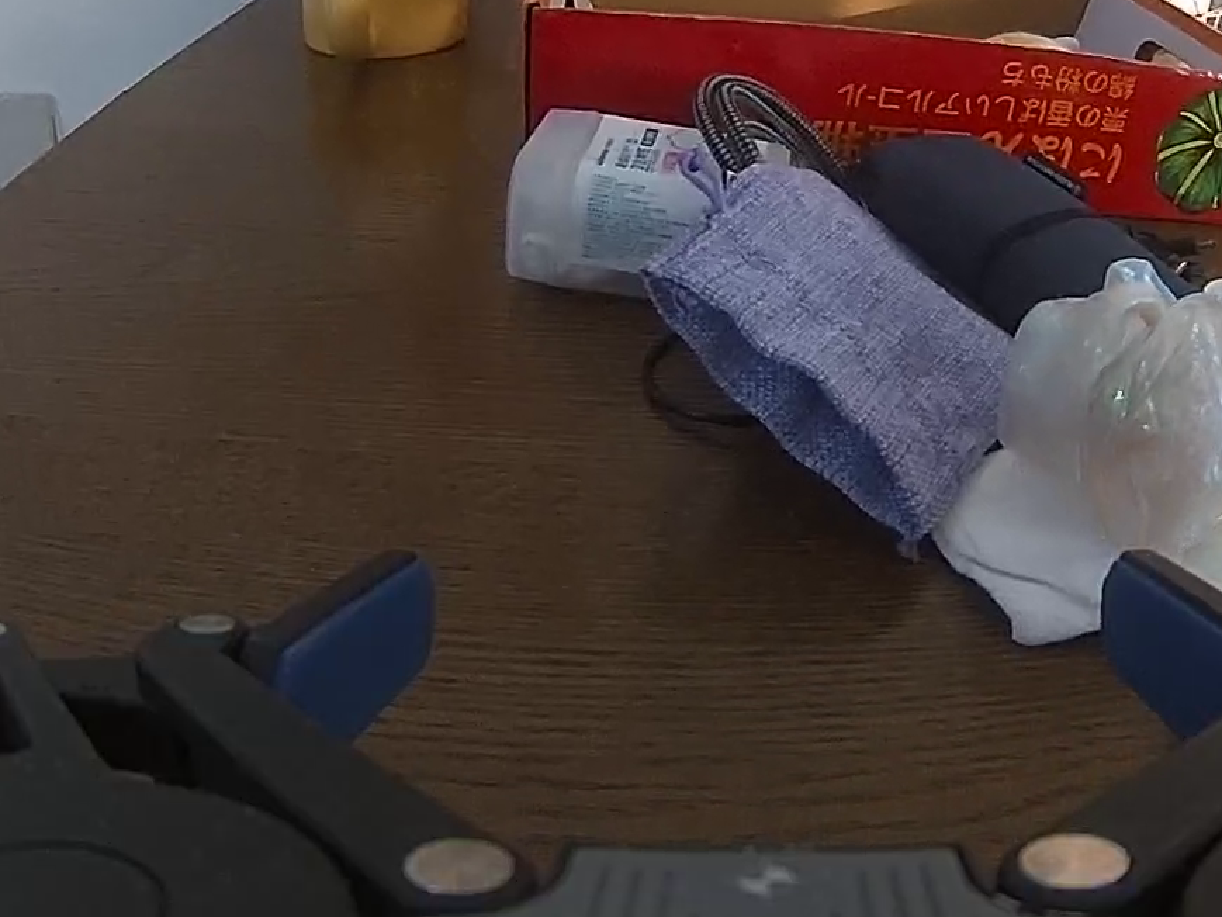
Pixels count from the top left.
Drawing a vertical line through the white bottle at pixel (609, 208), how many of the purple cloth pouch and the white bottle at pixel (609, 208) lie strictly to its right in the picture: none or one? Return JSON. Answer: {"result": "one"}
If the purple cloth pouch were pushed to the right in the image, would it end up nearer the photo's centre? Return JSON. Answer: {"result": "no"}
